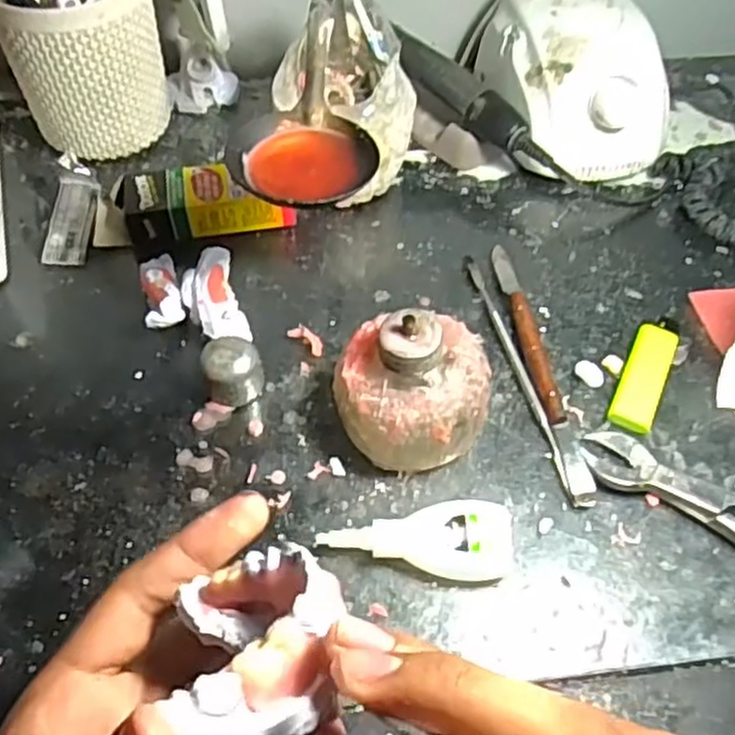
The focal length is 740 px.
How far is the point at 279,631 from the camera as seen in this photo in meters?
0.189

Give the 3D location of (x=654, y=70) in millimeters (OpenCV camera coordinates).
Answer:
(186, -192, 472)

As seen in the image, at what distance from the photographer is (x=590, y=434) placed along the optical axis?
381 mm

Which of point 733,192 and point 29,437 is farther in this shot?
point 733,192

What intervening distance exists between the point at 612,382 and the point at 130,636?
278 millimetres

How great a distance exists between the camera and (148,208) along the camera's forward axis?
0.444 m

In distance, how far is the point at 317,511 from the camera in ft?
1.178

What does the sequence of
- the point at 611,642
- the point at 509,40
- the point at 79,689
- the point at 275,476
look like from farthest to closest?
the point at 509,40 → the point at 275,476 → the point at 611,642 → the point at 79,689

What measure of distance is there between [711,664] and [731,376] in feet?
0.482

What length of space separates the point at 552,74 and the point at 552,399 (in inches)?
8.61

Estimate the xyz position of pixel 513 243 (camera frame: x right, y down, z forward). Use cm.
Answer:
(9.3, -7.8, 46.6)

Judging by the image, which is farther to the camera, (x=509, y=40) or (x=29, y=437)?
(x=509, y=40)

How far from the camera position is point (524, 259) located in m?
0.457

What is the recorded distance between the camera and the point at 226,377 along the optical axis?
378 mm

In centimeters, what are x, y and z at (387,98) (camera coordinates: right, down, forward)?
(1.2, -15.8, 43.1)

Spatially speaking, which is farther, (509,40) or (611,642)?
(509,40)

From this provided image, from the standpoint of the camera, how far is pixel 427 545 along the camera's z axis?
13.14 inches

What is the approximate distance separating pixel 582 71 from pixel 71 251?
336 mm

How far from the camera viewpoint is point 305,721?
185mm

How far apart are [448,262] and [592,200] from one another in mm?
118

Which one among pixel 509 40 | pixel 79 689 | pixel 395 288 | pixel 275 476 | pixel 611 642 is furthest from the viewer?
pixel 509 40

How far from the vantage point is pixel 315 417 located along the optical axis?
38.9 centimetres

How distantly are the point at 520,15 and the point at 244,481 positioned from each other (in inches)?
14.06
